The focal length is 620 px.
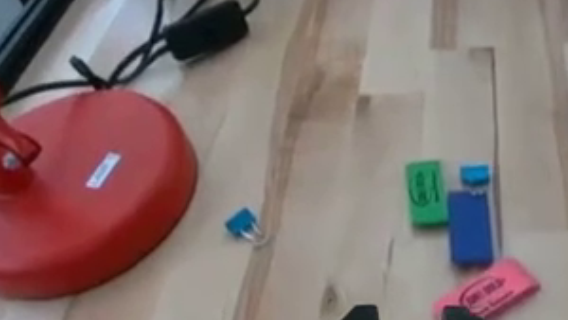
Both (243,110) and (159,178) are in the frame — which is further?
(243,110)

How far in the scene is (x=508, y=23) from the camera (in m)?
0.419

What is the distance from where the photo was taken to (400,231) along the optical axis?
31.6cm

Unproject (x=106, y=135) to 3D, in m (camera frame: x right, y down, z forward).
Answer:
(-0.105, -0.014, 0.385)

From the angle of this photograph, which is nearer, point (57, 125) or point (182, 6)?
point (57, 125)

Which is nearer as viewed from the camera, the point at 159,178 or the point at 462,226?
the point at 462,226

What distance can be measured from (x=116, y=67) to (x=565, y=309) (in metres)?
0.358

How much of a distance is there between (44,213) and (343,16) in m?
0.252

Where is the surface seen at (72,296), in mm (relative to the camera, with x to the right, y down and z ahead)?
(-113, 74, 339)

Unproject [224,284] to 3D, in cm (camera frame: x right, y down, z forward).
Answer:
(-3.0, 6.5, 32.0)

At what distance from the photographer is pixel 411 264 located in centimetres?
30.0

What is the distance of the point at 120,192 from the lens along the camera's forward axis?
13.69 inches

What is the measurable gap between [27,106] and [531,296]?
37.4 centimetres

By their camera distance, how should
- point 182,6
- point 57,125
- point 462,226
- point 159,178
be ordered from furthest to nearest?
point 182,6 → point 57,125 → point 159,178 → point 462,226

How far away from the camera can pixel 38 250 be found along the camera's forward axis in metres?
0.331

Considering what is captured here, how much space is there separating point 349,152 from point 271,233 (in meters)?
0.071

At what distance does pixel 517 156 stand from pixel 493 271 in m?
0.084

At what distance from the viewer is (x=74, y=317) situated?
32.8 cm

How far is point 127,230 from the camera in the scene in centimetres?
33.6

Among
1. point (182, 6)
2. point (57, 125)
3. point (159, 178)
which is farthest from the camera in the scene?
point (182, 6)

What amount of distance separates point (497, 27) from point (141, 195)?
0.854 ft

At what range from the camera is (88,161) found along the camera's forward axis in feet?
1.216

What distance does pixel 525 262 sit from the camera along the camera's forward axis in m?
0.285
